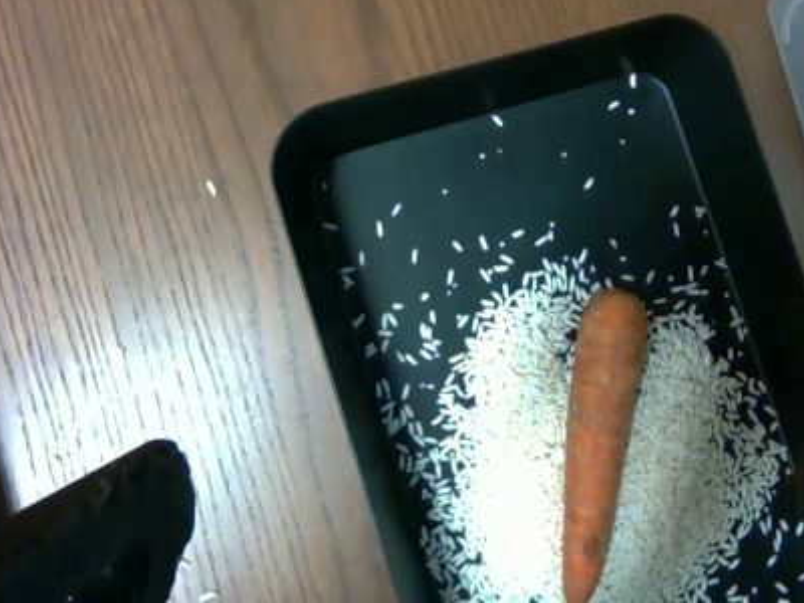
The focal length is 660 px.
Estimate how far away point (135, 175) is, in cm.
26.9
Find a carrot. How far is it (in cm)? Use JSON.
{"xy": [614, 334], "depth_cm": 25.9}
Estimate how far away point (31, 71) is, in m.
0.268
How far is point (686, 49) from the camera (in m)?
0.275
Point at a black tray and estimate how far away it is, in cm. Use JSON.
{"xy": [403, 141], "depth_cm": 28.1}
